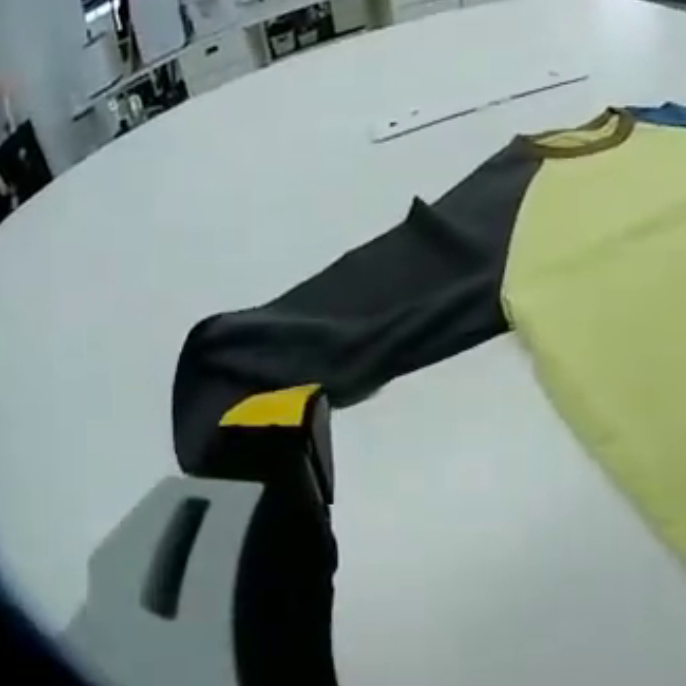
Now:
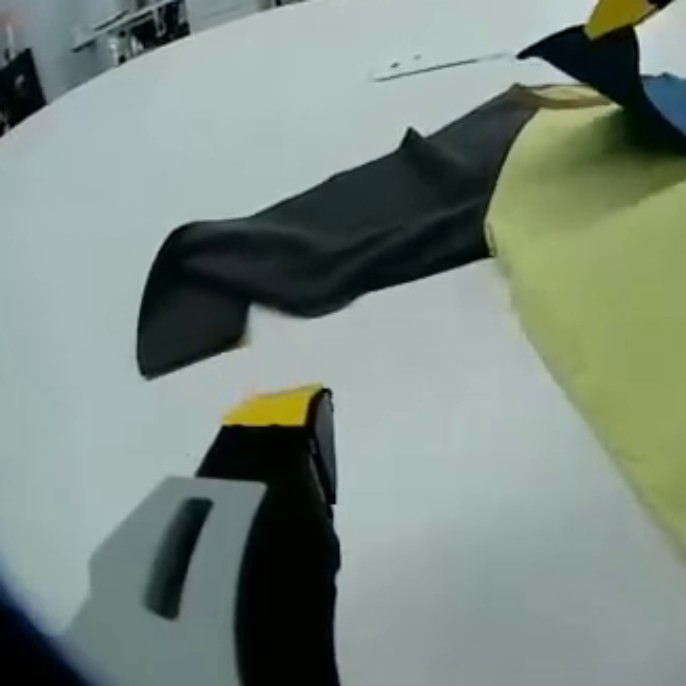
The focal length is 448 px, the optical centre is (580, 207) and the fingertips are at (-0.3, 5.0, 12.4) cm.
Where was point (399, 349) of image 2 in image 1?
[430, 433]
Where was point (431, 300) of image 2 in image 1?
[455, 380]
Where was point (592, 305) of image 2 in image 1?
[614, 368]
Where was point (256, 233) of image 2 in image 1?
[276, 325]
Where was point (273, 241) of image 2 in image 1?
[293, 333]
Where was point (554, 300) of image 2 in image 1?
[576, 368]
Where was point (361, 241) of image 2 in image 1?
[381, 326]
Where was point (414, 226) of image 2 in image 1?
[432, 305]
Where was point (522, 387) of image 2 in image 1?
[553, 459]
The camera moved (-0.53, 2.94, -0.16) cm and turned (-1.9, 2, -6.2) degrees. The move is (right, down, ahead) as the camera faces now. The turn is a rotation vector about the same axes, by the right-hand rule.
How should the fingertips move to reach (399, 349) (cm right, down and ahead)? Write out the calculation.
Match in image 1: (430, 433)
Lens distortion: too large to triangulate
Depth by eye ≈ 20.6 cm
Right of the camera ≈ -9.1 cm
Down from the camera ≈ 7.2 cm
From the fingertips = (right, down, depth) - fingertips = (-9.1, 7.2, 20.6) - (-0.3, 5.0, 12.4) = (-8.8, 2.2, 8.2) cm
Between the fingers? no
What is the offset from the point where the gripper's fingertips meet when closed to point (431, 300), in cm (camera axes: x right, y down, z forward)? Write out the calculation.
Match in image 1: (455, 380)
Lens distortion: too large to triangulate
Depth by eye ≈ 23.4 cm
Right of the camera ≈ -8.2 cm
Down from the camera ≈ 5.2 cm
From the fingertips = (right, down, depth) - fingertips = (-8.2, 5.2, 23.4) - (-0.3, 5.0, 12.4) = (-7.9, 0.2, 11.0) cm
Between the fingers? no
